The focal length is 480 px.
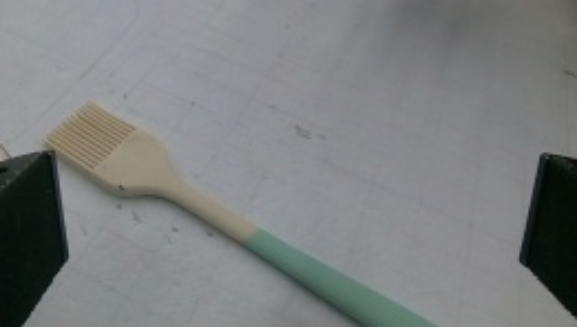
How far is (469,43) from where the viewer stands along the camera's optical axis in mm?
321

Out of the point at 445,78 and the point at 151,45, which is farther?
the point at 445,78

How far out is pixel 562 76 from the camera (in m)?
0.321

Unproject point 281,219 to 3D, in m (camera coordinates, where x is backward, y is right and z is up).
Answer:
(-0.206, -0.003, -0.024)

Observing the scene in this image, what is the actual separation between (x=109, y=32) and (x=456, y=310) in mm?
217

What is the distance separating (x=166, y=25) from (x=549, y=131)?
225mm

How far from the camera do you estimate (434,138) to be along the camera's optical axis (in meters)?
0.259

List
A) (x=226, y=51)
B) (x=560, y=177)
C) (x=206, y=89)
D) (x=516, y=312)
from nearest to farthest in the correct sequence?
(x=560, y=177)
(x=516, y=312)
(x=206, y=89)
(x=226, y=51)

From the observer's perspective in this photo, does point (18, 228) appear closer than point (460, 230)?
Yes

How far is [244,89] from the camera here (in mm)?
248

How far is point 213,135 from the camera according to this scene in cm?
22.5

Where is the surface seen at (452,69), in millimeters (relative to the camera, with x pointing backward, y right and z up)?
(-299, 99, 58)

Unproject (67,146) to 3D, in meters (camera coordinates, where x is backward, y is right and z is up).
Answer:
(-0.195, -0.094, 0.007)

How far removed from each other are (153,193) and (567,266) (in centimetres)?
15.4

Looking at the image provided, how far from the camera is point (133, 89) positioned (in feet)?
0.758

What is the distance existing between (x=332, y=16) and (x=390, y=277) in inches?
6.94

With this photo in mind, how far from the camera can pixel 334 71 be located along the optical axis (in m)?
0.274

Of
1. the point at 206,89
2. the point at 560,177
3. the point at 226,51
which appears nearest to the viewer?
the point at 560,177

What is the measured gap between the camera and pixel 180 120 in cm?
22.6

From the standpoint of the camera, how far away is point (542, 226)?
79 mm

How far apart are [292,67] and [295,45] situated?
2.0 centimetres

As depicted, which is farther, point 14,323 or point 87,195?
point 87,195

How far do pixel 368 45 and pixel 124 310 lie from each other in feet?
0.685
